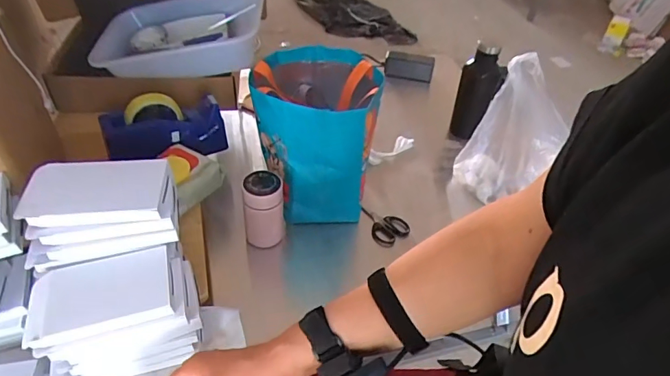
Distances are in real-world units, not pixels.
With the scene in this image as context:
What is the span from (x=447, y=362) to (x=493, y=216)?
0.306 m

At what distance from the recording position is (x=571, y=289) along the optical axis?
0.248m

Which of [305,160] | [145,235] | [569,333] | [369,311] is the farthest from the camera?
[305,160]

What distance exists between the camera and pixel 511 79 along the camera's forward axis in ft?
2.796

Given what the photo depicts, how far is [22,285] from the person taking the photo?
59.3 cm

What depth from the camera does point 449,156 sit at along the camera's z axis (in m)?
1.016

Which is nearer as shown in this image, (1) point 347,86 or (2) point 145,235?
(2) point 145,235

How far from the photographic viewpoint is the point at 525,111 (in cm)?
84.3

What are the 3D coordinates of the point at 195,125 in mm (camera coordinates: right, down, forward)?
(-256, -115, 838)

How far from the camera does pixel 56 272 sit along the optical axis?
20.59 inches

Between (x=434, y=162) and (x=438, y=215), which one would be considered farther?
(x=434, y=162)

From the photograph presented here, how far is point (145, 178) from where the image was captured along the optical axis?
0.587 metres

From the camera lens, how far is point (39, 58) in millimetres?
944

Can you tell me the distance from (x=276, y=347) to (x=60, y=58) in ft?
2.567

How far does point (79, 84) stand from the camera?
0.953 meters

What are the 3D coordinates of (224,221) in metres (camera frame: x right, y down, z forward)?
(-0.204, 0.061, 0.838)

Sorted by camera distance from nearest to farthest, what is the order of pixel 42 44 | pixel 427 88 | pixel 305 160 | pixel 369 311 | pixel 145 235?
pixel 369 311 → pixel 145 235 → pixel 305 160 → pixel 42 44 → pixel 427 88

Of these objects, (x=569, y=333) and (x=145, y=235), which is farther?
(x=145, y=235)

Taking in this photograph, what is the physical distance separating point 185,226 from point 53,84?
1.625 feet

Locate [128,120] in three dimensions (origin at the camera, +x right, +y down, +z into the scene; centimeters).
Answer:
(-35.6, -11.6, 78.3)

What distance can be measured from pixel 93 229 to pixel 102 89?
1.867ft

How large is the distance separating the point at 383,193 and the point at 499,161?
0.234m

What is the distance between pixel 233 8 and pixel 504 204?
0.906 m
